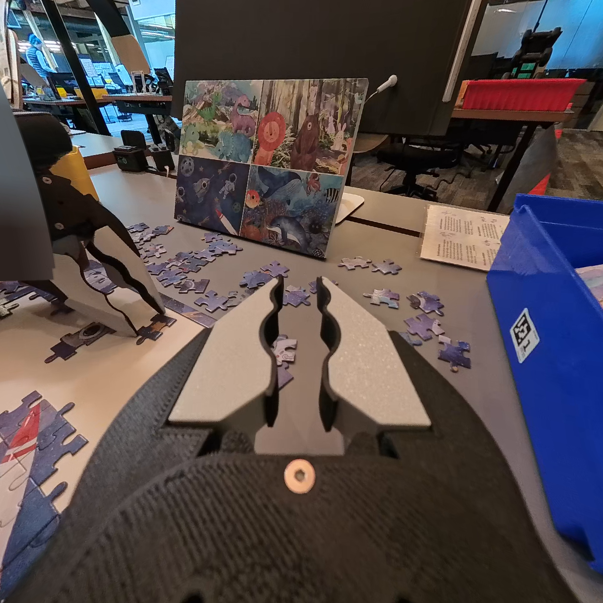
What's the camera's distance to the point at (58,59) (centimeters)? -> About 415.7 centimeters from the camera.
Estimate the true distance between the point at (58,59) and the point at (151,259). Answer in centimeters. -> Just about 662.3 centimeters.
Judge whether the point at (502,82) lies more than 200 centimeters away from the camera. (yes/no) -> No
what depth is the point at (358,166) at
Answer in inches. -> Depth: 130.9 inches.
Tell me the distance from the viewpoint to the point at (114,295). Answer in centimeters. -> About 31.1 centimeters.
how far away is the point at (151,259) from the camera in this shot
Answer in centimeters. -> 37.5 centimeters from the camera.
